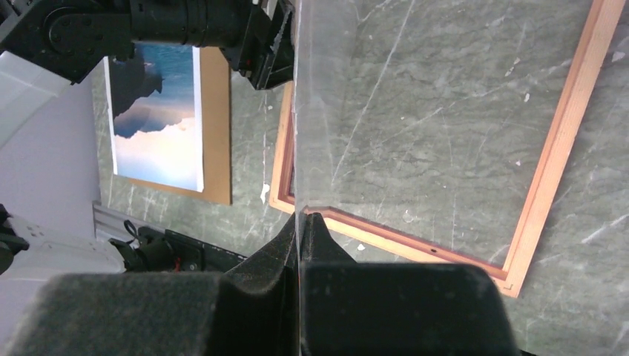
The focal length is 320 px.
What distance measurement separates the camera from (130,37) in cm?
27.2

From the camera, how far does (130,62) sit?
2.085 feet

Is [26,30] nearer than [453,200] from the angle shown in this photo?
Yes

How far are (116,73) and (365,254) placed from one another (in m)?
0.624

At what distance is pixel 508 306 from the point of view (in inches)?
14.30

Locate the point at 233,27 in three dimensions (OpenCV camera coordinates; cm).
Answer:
(-8.8, -15.1, 32.4)

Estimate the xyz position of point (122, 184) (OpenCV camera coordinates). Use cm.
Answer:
(-44.8, 1.7, 72.1)

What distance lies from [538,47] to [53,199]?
92.3 cm

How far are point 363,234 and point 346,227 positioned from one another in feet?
0.084

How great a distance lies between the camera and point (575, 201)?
319 millimetres

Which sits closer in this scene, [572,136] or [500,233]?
[572,136]

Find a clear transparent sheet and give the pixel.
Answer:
(306, 111)

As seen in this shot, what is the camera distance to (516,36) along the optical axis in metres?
0.324

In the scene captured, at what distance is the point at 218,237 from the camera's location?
587mm

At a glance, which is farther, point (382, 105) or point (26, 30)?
point (382, 105)

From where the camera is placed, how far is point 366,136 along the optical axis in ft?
1.373

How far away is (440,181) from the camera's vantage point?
0.381m

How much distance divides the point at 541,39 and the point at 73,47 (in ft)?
1.364
